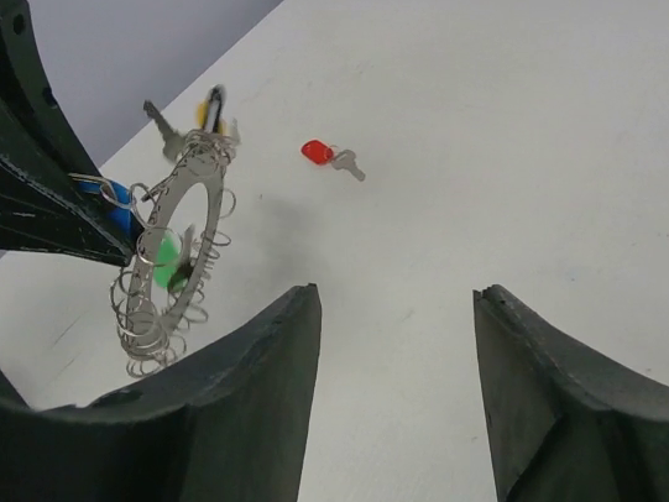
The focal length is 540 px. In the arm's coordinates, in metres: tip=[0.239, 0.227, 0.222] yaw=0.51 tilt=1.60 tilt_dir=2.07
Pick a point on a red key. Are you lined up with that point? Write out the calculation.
Red key: pixel (318, 152)
Where the gripper would land if lowered straight down: (526, 494)
Offset right in the image ≈ -0.156 m
Offset up in the image ≈ 0.335 m
Image right, in the arm's axes = (cos(yaw), sin(yaw)) = (cos(0.51), sin(0.51)) = (0.873, 0.488)
Image up, in the arm's axes = (-sin(yaw), cos(yaw)) = (-0.488, 0.873)
Move = offset right × image right + offset up × image up = -0.156 × (0.873, 0.488) + 0.335 × (-0.488, 0.873) = (-0.300, 0.216) m
New position = tip + move = (0.239, 0.227) + (-0.300, 0.216) = (-0.061, 0.443) m
Distance to move = √((-0.300)² + 0.216²) = 0.370 m
Lined up (within 0.02 m)? 0.370 ≥ 0.02, so no
